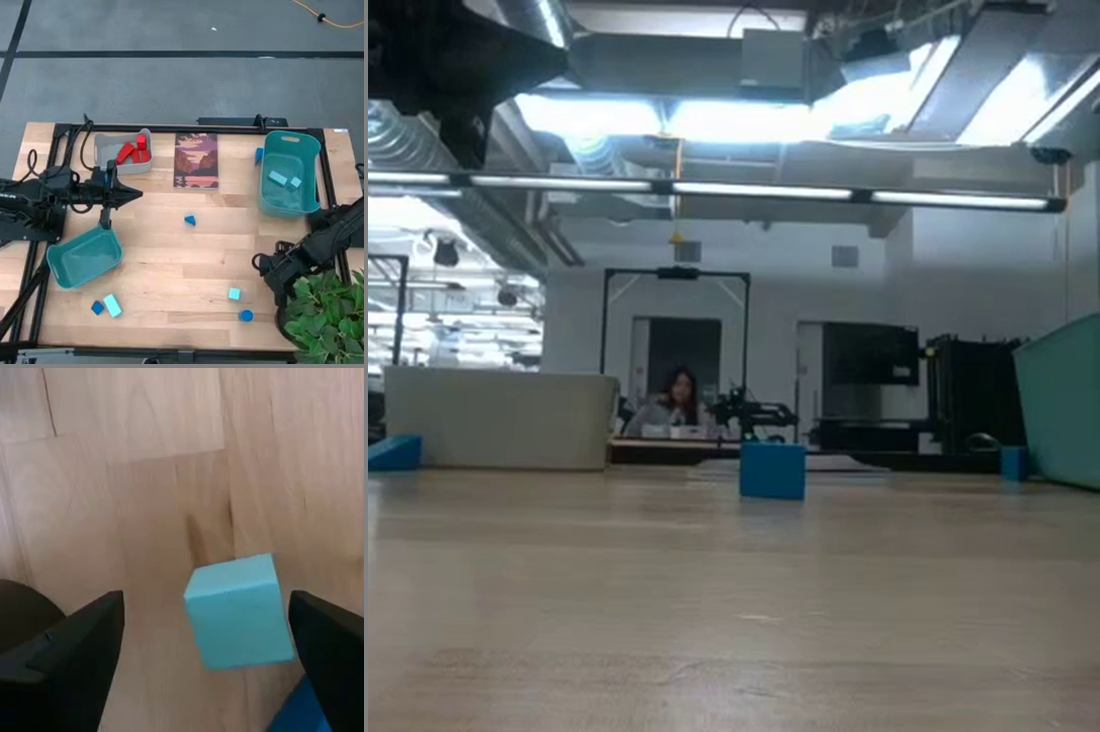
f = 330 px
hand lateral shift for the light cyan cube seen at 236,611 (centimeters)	0.8 right
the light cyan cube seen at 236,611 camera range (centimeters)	10.1
